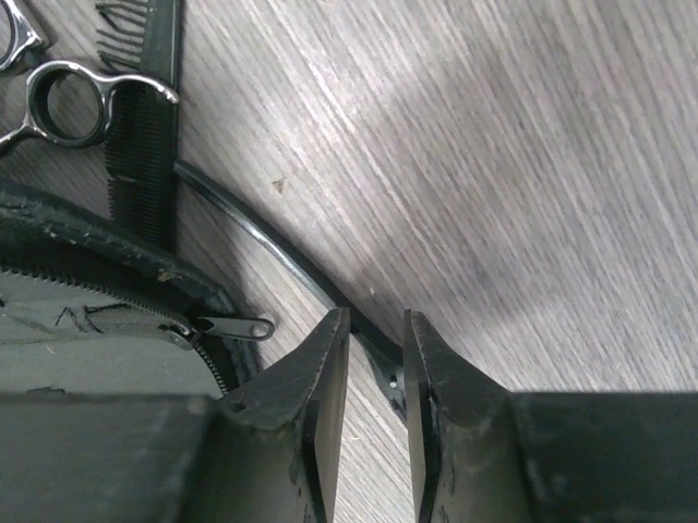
1. Distance from camera: which is greater, point (281, 116) or point (642, 396)?
I think point (281, 116).
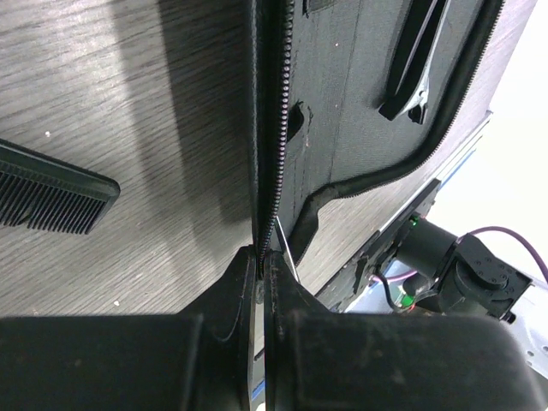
2. Distance from camera: which is greater, point (416, 136) or point (477, 178)?
I think point (477, 178).
